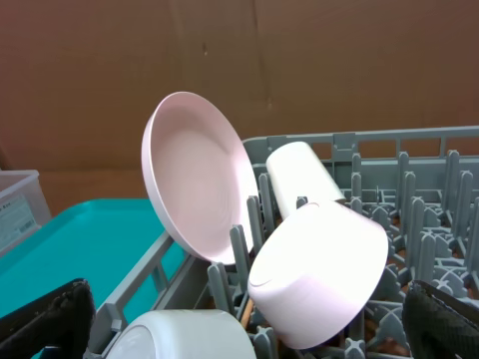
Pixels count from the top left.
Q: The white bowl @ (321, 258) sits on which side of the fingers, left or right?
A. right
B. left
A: A
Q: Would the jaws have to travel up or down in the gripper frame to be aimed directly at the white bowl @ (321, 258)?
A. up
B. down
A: B
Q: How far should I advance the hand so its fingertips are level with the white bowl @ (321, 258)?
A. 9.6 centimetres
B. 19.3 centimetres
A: A
